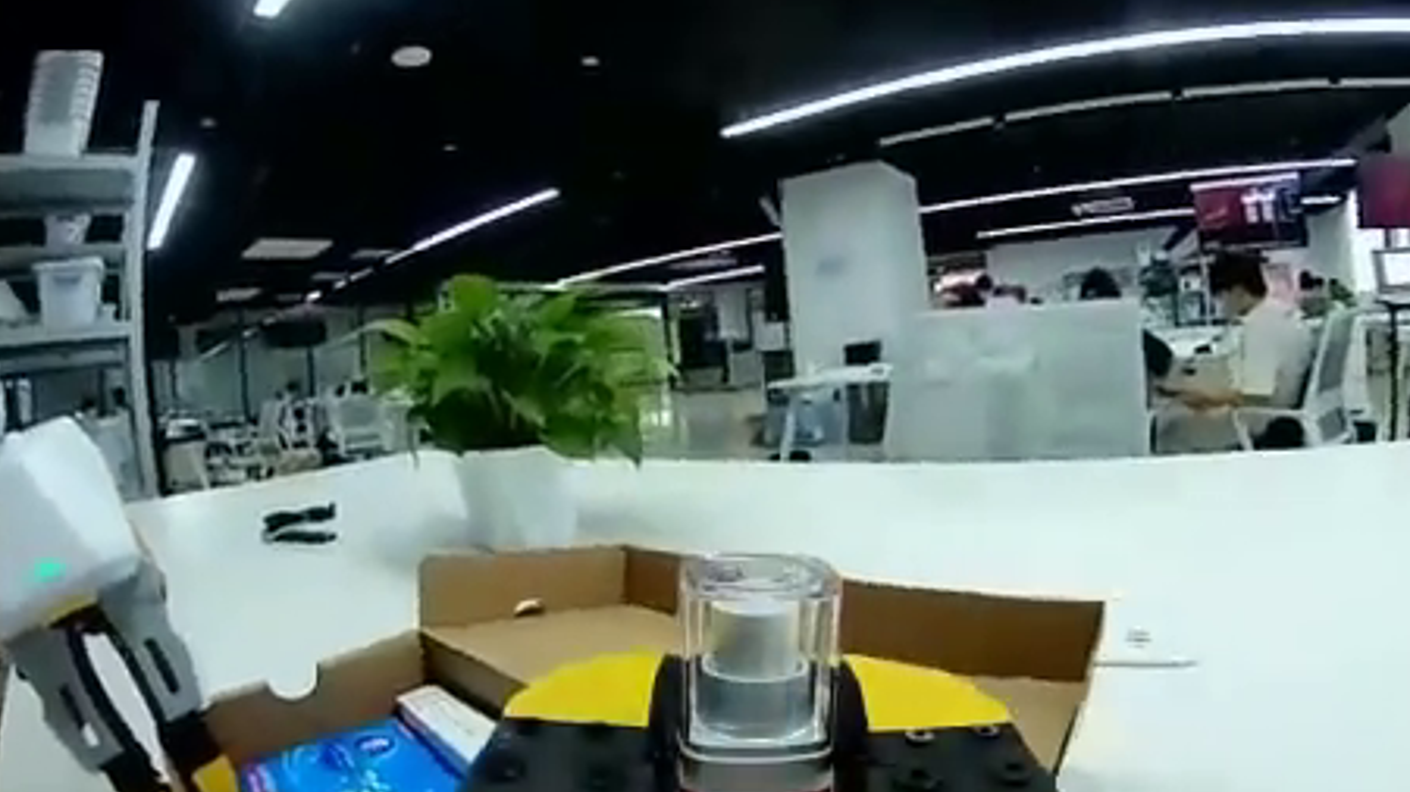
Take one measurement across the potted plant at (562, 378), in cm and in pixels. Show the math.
Real size ≈ 27.2 cm
Opposite edges: (445, 450), (641, 331)
Apparent size = √((641 − 445)² + (450 − 331)²) = 229 px
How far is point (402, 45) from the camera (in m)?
2.711
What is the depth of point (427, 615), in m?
0.298
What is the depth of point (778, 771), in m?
0.092
